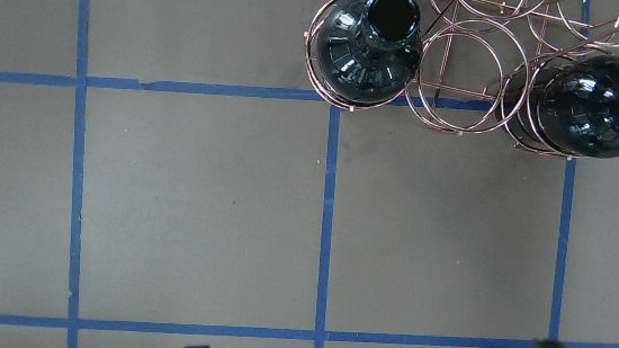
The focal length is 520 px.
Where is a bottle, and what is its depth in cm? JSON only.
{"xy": [367, 39], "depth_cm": 26.8}
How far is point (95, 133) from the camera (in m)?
0.50
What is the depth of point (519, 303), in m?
0.53
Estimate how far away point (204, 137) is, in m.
0.51
